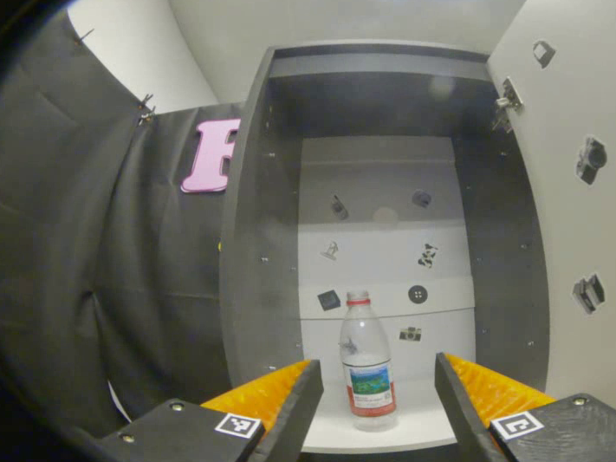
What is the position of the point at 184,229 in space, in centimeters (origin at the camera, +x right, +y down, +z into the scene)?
(-40.6, -0.2, 84.0)

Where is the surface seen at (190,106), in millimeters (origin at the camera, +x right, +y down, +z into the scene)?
(-1134, -1211, 2112)

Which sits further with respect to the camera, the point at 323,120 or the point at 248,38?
the point at 248,38

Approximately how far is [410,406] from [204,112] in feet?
4.299

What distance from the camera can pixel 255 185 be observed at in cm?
36.8

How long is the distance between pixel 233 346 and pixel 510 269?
406 millimetres

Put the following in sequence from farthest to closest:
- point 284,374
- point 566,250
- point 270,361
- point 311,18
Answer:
point 311,18 > point 270,361 > point 566,250 > point 284,374

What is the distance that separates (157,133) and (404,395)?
1325mm

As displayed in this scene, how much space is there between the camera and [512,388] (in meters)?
0.077

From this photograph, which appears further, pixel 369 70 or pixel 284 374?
pixel 369 70

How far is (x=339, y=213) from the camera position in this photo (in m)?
0.614

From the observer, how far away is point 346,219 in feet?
1.990

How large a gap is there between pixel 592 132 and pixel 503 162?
209 mm

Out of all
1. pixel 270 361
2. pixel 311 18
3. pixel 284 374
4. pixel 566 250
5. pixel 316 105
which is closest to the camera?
pixel 284 374

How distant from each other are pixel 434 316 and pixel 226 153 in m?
0.878

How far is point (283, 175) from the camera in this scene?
512mm

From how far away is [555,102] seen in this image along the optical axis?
0.185 meters

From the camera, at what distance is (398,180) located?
611 mm

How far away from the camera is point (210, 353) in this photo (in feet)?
2.360

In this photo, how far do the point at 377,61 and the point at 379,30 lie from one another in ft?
6.353

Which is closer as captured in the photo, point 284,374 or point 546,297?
point 284,374

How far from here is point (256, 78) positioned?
374mm

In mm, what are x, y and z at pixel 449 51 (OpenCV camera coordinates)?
(227, -367, 348)
